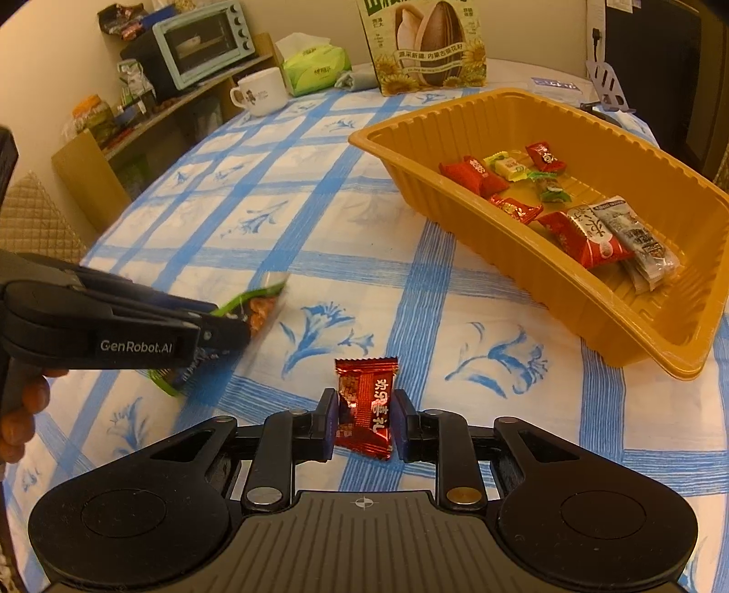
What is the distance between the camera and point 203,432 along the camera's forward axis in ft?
0.260

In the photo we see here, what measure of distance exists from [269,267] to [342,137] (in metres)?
0.240

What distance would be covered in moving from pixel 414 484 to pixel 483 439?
8.4 centimetres

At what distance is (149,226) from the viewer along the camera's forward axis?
14.93 inches

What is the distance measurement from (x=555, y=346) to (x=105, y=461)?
0.321m

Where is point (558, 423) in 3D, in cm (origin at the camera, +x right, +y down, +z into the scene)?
(10.3, 5.7, 15.3)

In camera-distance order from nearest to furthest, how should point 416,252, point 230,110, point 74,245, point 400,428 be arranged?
1. point 400,428
2. point 416,252
3. point 74,245
4. point 230,110

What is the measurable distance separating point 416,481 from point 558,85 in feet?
1.884

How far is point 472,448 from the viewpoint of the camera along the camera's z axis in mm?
74

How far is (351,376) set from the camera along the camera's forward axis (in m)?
0.154

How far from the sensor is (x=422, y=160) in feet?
0.905

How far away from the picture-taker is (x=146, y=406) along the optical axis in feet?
0.683

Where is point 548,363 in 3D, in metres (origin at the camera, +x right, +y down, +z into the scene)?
(0.106, 0.027, 0.174)

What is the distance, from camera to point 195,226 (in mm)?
343

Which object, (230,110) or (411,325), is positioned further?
(230,110)

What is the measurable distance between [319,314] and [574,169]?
0.280 m

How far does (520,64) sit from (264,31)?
1.098m

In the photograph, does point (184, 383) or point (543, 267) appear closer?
point (543, 267)

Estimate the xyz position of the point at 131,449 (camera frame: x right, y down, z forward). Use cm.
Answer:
(-16.5, 9.5, 18.9)

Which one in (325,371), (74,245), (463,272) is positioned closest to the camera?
(325,371)

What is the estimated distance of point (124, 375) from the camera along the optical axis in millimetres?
231

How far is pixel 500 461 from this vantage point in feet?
0.252

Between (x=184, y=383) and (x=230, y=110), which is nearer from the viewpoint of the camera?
(x=184, y=383)
